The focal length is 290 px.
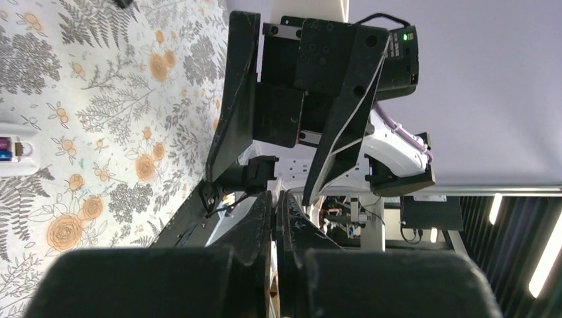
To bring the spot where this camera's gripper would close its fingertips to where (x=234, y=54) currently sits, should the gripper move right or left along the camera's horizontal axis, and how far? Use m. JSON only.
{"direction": "left", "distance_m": 0.032}

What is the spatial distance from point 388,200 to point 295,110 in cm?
102.0

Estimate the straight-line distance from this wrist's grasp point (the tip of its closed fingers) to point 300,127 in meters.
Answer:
0.103

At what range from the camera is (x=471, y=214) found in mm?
3362

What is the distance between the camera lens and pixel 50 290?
0.031 metres

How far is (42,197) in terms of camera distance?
0.967 feet

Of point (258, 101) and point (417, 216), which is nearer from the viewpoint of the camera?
point (258, 101)

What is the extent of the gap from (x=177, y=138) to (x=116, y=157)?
0.148 m

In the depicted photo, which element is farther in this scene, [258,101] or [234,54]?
[258,101]

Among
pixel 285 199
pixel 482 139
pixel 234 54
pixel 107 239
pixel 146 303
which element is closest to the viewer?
pixel 146 303

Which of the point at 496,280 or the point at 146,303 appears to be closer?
the point at 146,303

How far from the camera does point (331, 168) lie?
20.3 centimetres

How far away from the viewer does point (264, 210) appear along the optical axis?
111 mm

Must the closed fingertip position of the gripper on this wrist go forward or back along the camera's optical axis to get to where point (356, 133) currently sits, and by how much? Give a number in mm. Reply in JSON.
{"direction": "forward", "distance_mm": 62}

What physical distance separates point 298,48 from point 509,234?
346.1 centimetres

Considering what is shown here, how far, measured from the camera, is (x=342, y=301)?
30mm

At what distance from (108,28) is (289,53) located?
0.304 m

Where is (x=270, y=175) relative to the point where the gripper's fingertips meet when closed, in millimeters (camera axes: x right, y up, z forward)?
(-23, -11, 461)

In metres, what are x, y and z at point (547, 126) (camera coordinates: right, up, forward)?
(0.710, 0.096, 0.754)

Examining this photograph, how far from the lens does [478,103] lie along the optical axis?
764 mm

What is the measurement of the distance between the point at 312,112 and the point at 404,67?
97mm

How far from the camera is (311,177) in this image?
0.544ft

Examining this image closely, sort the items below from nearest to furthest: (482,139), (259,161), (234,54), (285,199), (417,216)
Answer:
(285,199) → (234,54) → (259,161) → (482,139) → (417,216)

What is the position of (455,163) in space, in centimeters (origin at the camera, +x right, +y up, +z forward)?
(52.9, -0.6, 86.3)

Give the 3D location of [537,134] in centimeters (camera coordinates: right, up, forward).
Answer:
(69.7, 7.6, 77.0)

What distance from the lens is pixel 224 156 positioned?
193 mm

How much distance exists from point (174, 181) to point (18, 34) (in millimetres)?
290
